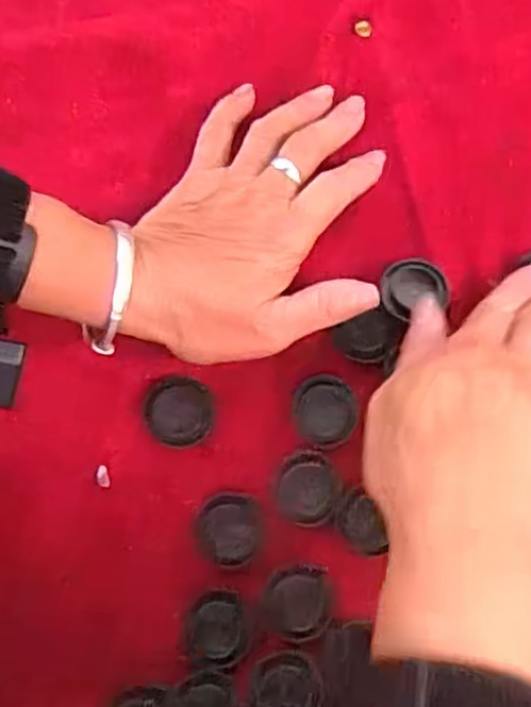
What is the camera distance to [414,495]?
0.24 m

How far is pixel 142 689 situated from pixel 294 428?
0.13m

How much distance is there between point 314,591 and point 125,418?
0.390 ft

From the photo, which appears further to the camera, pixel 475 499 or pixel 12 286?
pixel 12 286

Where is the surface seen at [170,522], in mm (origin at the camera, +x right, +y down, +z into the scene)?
(-41, 78, 339)

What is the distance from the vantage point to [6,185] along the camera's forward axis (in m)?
0.29

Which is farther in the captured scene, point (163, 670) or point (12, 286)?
point (163, 670)

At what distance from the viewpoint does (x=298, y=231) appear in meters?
0.32

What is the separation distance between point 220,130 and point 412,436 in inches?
7.37

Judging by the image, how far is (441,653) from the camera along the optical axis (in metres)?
0.21

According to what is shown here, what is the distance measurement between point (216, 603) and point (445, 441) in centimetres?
14.2

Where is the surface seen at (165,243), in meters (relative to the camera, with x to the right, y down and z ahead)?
(-0.043, -0.051, 0.325)

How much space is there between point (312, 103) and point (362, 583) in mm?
231

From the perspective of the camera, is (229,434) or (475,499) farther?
(229,434)

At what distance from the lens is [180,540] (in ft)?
1.11

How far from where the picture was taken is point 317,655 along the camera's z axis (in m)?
0.32

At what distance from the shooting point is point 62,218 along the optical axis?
11.92 inches

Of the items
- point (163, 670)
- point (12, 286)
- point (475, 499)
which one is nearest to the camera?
point (475, 499)

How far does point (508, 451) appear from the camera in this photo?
248 mm

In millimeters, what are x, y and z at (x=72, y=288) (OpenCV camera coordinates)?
(-77, -28, 303)

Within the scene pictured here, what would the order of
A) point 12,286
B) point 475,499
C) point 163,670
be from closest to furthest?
1. point 475,499
2. point 12,286
3. point 163,670

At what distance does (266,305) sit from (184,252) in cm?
4.4

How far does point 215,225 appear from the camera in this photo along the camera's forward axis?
1.068 ft
